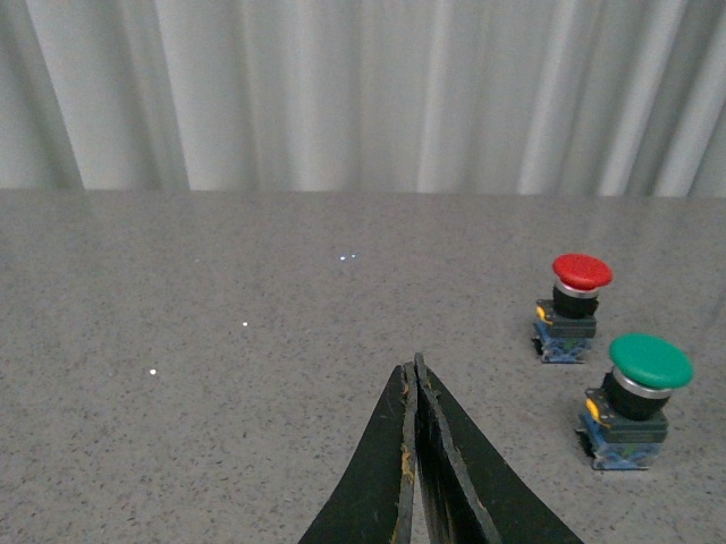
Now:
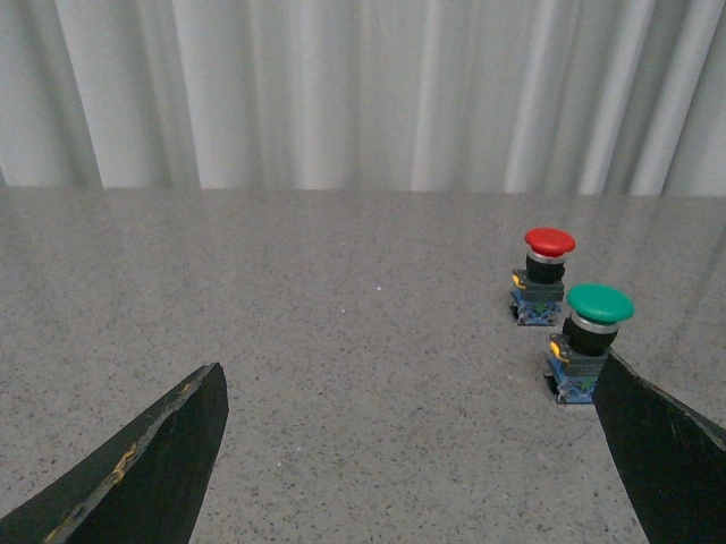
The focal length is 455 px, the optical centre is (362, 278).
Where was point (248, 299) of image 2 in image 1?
[237, 330]
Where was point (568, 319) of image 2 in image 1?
[609, 375]
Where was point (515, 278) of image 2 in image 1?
[540, 310]
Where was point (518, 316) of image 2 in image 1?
[543, 353]
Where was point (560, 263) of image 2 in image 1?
[593, 297]
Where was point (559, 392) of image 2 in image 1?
[596, 457]
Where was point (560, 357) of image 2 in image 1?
[599, 421]
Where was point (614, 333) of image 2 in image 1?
[665, 399]
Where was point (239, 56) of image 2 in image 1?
[229, 45]
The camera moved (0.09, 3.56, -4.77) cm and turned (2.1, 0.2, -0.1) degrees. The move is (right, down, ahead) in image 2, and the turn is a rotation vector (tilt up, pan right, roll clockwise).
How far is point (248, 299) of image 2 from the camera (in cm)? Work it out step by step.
Match in image 1: (237, 330)
Lens distortion: small
Corrected for the turn = (237, 330) rotated by (-2.1, -0.2, 0.1) degrees = (235, 347)
Parallax in y = 347 - 299 = 48 px
Pixels from centre = 347 - 278 = 69 px
Depth = (focal length × move down - pixels from centre × move ahead) / parallax = (455 × 3.56 - 69 × (-4.77)) / 48 = (1619.8 - (-329.13)) / 48 = 1948.93 / 48 = 40.6 cm
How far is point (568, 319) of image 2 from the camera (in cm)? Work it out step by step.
Match in image 1: (609, 375)
Lens distortion: small
Corrected for the turn = (609, 375) rotated by (-2.1, -0.2, 0.1) degrees = (609, 393)
Parallax in y = 393 - 319 = 74 px
Pixels from centre = 393 - 278 = 115 px
Depth = (focal length × move down - pixels from centre × move ahead) / parallax = (455 × 3.56 - 115 × (-4.77)) / 74 = (1619.8 - (-548.55)) / 74 = 2168.35 / 74 = 29.3 cm
